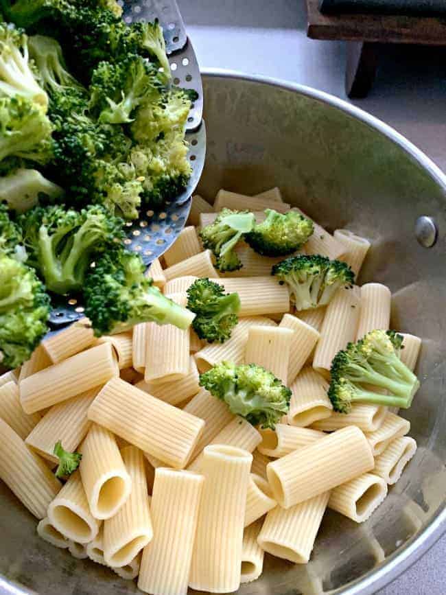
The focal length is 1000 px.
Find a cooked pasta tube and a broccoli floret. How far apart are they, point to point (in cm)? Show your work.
Cooked pasta tube: at (130, 516), depth ≈ 42.2 cm
Broccoli floret: at (127, 297), depth ≈ 38.6 cm
Offset in the image plane ≈ 9.3 cm
Depth offset = 42.2 − 38.6 = 3.6 cm
Total distance = √(offset in the image plane² + depth offset²) = √(9.3² + 3.6²) = 10.0 cm
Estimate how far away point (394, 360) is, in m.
0.474
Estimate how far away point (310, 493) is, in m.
0.439
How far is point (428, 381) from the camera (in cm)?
48.3
